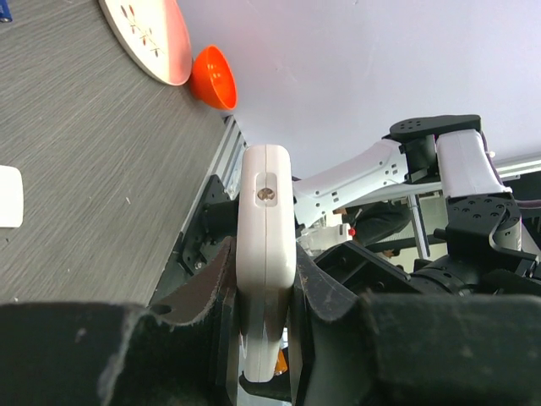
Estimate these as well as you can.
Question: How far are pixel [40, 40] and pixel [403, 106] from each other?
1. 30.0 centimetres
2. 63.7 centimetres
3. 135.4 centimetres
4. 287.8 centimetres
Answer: 2. 63.7 centimetres

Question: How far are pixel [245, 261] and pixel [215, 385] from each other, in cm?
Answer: 3.0 centimetres

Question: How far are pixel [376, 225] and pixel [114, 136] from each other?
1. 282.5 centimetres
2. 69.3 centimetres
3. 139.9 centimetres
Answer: 3. 139.9 centimetres

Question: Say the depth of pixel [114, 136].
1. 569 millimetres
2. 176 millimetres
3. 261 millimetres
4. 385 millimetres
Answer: 4. 385 millimetres

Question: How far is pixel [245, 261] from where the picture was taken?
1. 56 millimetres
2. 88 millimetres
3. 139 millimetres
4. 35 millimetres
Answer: 2. 88 millimetres

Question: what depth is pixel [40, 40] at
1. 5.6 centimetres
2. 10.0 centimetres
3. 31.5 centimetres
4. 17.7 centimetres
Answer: 3. 31.5 centimetres

